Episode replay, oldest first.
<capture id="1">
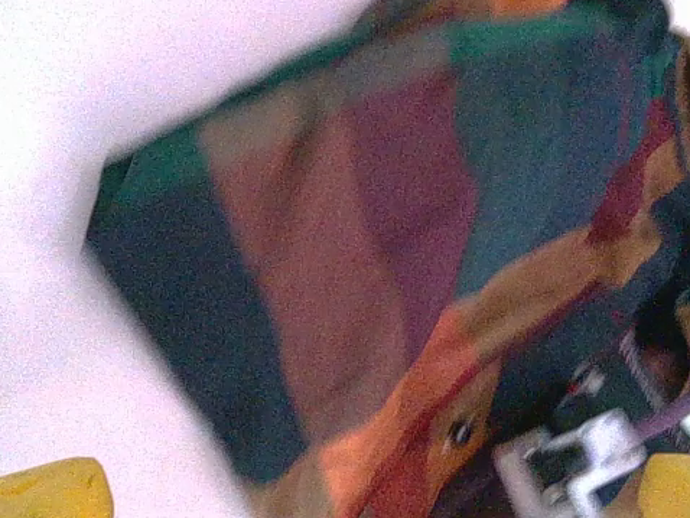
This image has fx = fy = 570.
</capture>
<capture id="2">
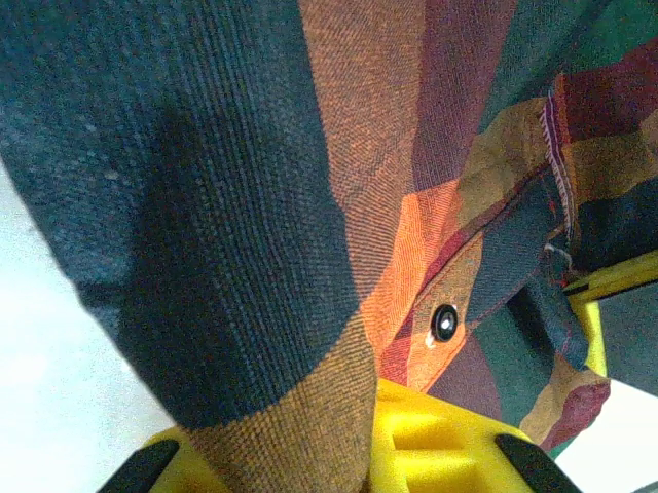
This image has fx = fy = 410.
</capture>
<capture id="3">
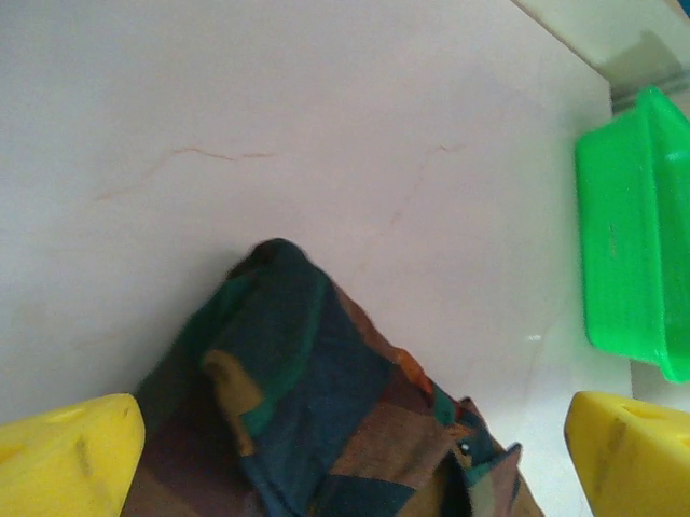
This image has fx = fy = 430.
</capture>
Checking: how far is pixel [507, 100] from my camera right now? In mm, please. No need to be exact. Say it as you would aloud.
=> Five hundred one millimetres
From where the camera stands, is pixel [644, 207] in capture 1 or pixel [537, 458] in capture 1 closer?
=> Pixel [537, 458] in capture 1
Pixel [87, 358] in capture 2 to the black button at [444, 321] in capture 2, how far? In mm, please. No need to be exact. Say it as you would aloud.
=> One hundred twenty-two millimetres
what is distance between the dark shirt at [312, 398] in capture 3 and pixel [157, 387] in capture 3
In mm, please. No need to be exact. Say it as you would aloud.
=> Eighty-four millimetres
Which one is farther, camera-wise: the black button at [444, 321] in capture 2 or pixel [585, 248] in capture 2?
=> Pixel [585, 248] in capture 2
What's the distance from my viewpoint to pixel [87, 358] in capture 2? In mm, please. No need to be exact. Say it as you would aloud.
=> One hundred thirty-seven millimetres
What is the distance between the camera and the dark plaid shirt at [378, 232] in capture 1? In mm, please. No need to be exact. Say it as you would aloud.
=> Two hundred three millimetres
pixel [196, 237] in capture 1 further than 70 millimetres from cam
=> Yes
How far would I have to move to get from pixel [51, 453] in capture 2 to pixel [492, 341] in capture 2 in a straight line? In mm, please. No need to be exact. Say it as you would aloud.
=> One hundred seventy-three millimetres
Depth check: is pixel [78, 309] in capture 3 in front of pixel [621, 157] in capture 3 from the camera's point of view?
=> Yes
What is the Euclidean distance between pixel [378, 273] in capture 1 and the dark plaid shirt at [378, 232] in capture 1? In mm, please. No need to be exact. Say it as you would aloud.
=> Fifteen millimetres
